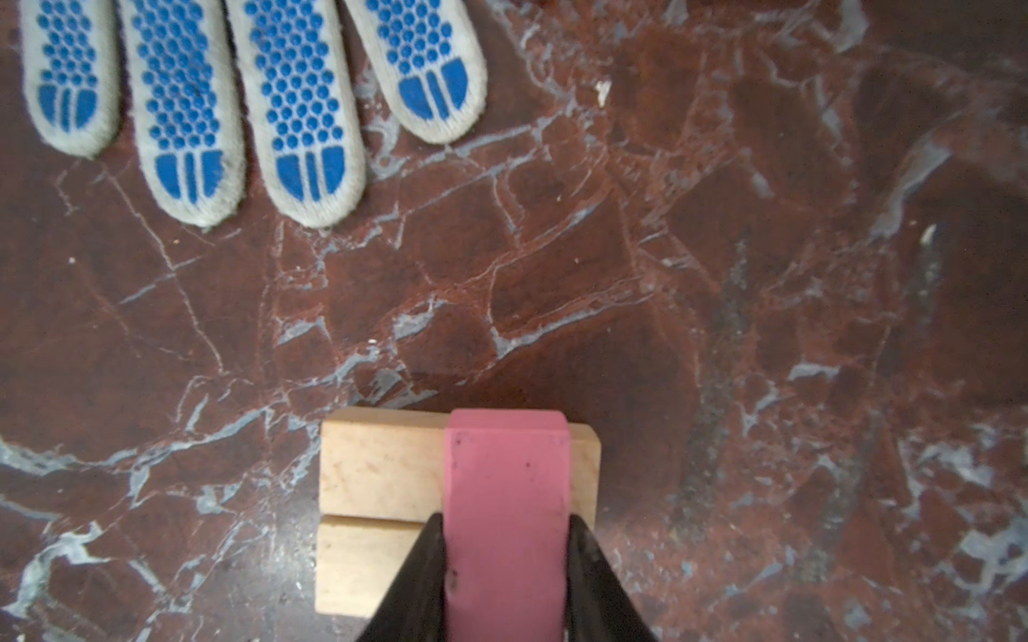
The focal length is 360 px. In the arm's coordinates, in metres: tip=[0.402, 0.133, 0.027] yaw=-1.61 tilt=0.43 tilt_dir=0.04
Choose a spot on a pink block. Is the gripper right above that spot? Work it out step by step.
Pink block: pixel (507, 472)
Going straight down, the gripper lands at: (496, 531)
Gap right in the image ≈ 0.003 m
Gap up in the image ≈ 0.019 m
Image right, in the arm's axes = (cos(yaw), sin(yaw)) = (cos(-1.61), sin(-1.61)) = (-0.039, -0.999)
Image up, in the arm's axes = (-sin(yaw), cos(yaw)) = (0.999, -0.039)
Move = gap right × image right + gap up × image up = 0.003 × (-0.039, -0.999) + 0.019 × (0.999, -0.039) = (0.019, -0.004) m
Target = tip + move = (0.402, 0.133) + (0.019, -0.004) = (0.421, 0.129) m
Length of the move = √(0.019² + (-0.004)²) = 0.019 m
Lined up (within 0.02 m)? 0.019 < 0.02, so yes
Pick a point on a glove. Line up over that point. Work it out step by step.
Glove: pixel (223, 100)
Going straight down, the gripper lands at: (496, 531)
Gap right in the image ≈ -0.076 m
Gap up in the image ≈ 0.109 m
Image right, in the arm's axes = (cos(yaw), sin(yaw)) = (cos(-1.61), sin(-1.61)) = (-0.039, -0.999)
Image up, in the arm's axes = (-sin(yaw), cos(yaw)) = (0.999, -0.039)
Move = gap right × image right + gap up × image up = -0.076 × (-0.039, -0.999) + 0.109 × (0.999, -0.039) = (0.112, 0.072) m
Target = tip + move = (0.402, 0.133) + (0.112, 0.072) = (0.514, 0.205) m
Length of the move = √(0.112² + 0.072²) = 0.133 m
Lined up to begin with (within 0.02 m)? 0.133 ≥ 0.02, so no
